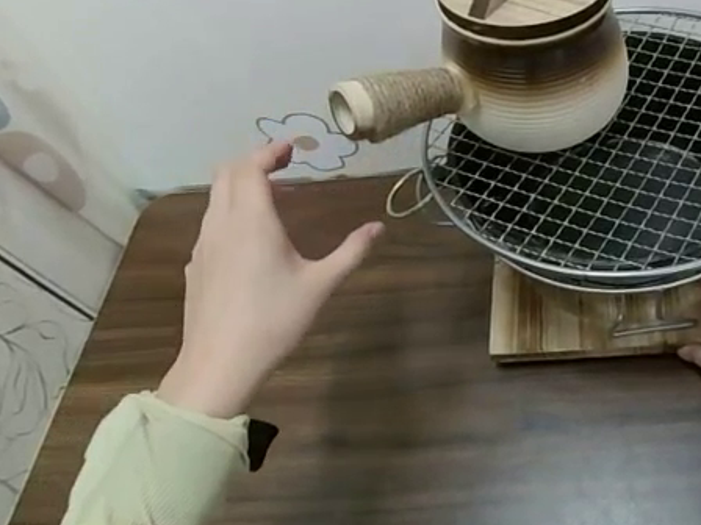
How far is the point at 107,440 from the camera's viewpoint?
0.375m

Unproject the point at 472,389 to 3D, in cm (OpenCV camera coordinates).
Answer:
(9.2, 10.9, 56.2)

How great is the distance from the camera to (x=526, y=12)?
36.6cm

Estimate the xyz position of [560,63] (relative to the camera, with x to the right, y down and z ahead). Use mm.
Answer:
(116, -127, 399)

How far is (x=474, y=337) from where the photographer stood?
0.583 meters

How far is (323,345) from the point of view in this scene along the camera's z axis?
2.048 ft

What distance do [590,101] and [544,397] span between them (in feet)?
0.831

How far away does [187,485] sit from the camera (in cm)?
36.6

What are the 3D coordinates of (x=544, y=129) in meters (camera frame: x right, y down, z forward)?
(0.113, -0.088, 0.423)

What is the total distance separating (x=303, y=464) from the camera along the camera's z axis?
57.3cm

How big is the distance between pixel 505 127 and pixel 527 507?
28.7cm

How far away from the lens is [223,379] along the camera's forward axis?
0.386 meters

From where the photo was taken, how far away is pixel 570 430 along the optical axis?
51.6 centimetres

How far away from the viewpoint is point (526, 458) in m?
0.515
